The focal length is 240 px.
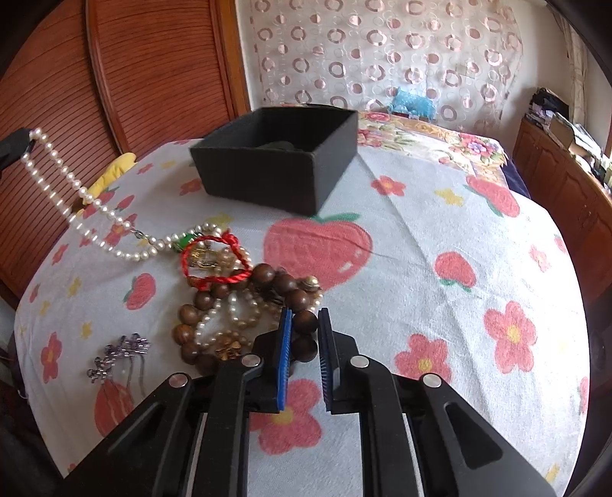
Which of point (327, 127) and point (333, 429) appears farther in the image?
point (327, 127)

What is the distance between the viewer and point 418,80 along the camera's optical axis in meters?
1.301

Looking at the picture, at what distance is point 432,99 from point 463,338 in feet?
6.676

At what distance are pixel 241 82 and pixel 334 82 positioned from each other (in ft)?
2.826

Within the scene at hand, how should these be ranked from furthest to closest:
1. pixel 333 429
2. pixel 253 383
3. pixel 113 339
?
pixel 113 339 → pixel 333 429 → pixel 253 383

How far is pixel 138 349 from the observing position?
0.390 feet

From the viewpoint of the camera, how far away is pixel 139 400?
10.0 cm

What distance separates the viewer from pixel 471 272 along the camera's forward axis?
0.464 ft

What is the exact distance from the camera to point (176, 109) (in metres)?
0.798

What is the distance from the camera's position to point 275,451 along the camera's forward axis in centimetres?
8.6

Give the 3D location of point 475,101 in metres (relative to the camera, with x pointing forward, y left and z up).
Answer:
(1.154, -1.327, 1.217)

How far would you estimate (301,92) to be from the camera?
5.695 ft

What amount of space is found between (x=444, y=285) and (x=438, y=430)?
114 mm

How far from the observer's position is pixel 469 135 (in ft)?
2.989

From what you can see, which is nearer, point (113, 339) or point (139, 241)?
point (113, 339)

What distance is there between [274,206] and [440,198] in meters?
0.158

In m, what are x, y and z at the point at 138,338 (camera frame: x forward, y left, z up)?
(0.124, 0.113, -0.055)

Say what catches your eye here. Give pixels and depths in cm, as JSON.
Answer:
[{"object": "wooden bead", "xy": [306, 322], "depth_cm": 11.5}]
